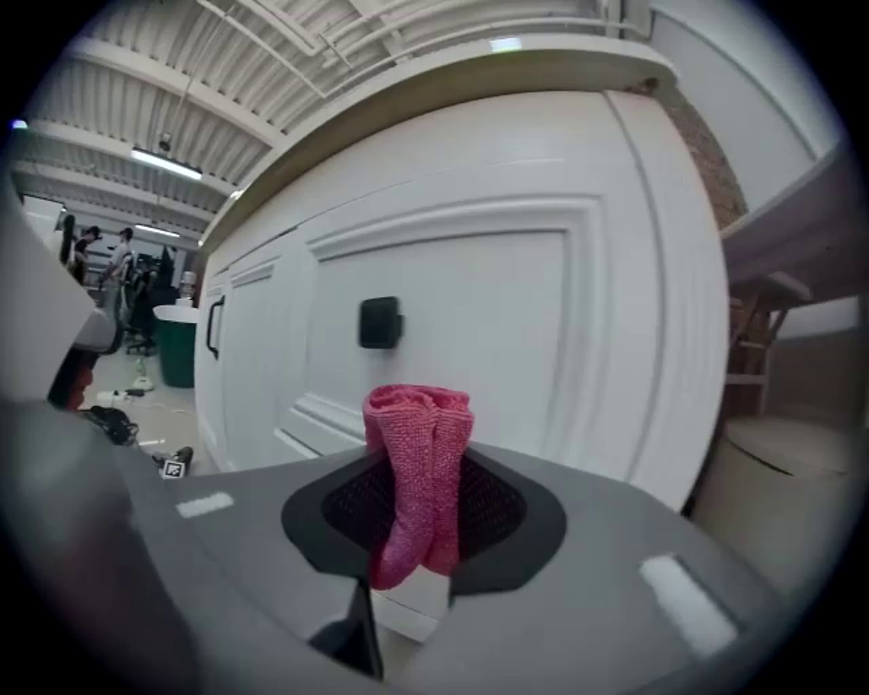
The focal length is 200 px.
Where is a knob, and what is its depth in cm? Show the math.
Pixel: (379, 321)
Opposite edges: (380, 297), (380, 349)
Size in the image = 349 - 297 = 52 px
Actual size ≈ 3.1 cm
Depth = focal length * actual size / size in the image = 200 * 3.1 / 52 = 11.9 cm
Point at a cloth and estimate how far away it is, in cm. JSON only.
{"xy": [417, 468], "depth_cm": 8.0}
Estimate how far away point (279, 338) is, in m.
0.195
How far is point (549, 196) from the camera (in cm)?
9.4
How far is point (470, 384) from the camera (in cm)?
11.6
